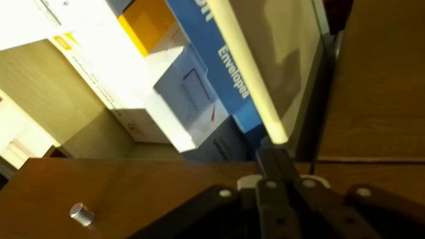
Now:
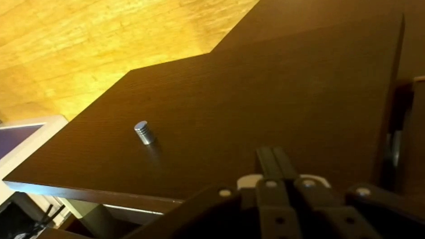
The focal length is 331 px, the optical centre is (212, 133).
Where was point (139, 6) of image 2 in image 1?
out of view
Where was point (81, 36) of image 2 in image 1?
out of view
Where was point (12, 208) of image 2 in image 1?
out of view
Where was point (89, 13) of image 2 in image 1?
out of view
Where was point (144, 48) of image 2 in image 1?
out of view
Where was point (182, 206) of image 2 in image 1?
on the gripper
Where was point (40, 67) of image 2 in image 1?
hidden
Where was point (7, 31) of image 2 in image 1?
out of view
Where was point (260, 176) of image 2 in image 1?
on the gripper
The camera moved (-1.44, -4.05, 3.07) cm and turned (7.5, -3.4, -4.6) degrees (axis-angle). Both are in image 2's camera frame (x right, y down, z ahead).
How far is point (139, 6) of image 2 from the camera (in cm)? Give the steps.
Same point in image 1: out of view, so can't triangulate
Depth ≈ 143.8 cm
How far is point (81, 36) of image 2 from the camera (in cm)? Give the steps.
Same point in image 1: out of view, so can't triangulate
Depth ≈ 175.9 cm
